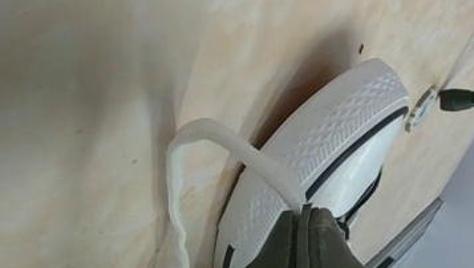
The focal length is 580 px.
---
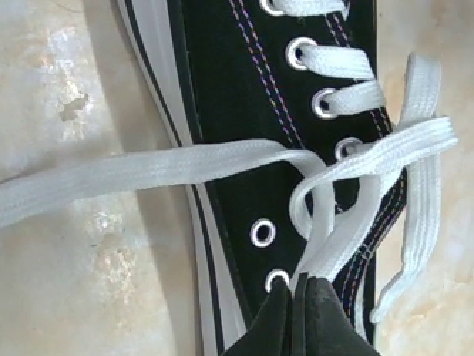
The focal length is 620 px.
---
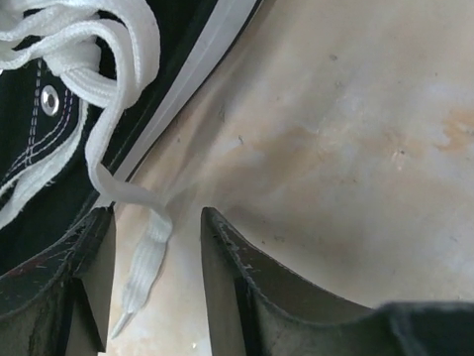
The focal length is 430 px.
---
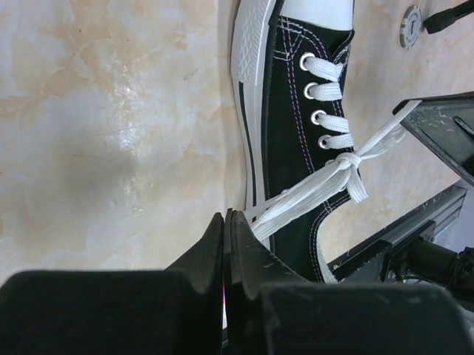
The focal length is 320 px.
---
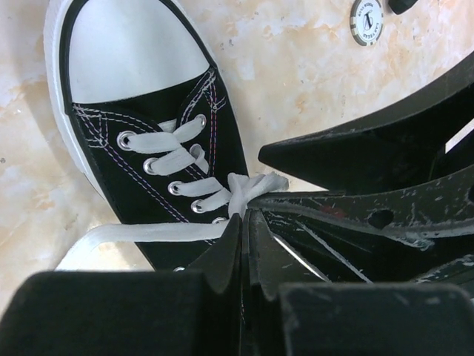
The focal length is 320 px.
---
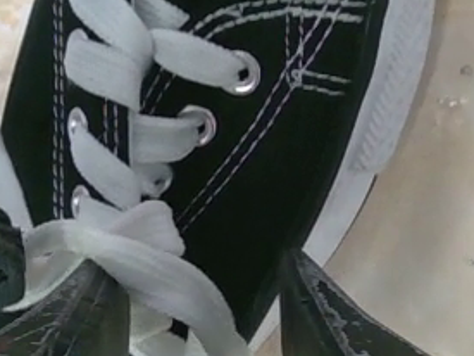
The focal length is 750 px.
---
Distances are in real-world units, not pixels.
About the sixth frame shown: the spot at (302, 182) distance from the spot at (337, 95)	2.0 centimeters.
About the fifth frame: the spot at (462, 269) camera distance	10.2 centimeters.
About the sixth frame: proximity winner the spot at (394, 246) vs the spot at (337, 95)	The spot at (337, 95).
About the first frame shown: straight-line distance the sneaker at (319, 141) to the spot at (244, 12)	6.1 centimeters.
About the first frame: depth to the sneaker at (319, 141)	21.1 centimeters.
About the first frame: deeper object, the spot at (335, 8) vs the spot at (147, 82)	The spot at (335, 8).
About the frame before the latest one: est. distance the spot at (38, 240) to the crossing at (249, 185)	11.6 centimeters.
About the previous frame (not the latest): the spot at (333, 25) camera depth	24.9 centimeters.
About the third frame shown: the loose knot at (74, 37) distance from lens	10.5 centimeters.
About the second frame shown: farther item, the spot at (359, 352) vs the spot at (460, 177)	The spot at (460, 177).
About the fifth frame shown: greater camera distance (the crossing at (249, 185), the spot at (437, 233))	The crossing at (249, 185).
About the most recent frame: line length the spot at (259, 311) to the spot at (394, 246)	3.7 centimeters.
